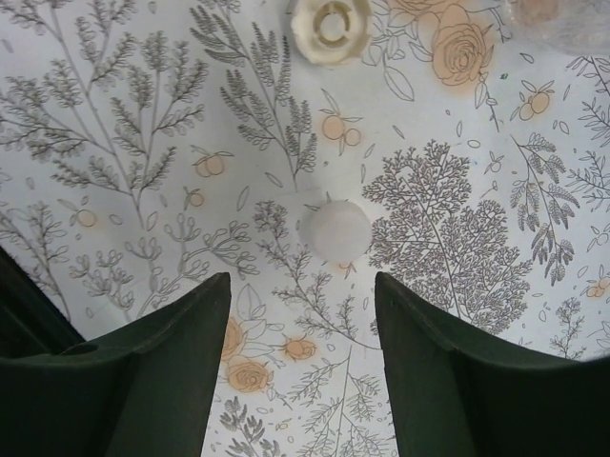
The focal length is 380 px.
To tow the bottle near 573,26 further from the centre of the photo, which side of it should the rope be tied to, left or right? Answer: right
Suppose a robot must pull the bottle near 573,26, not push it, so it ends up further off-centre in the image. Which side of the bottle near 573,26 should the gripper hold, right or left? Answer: right
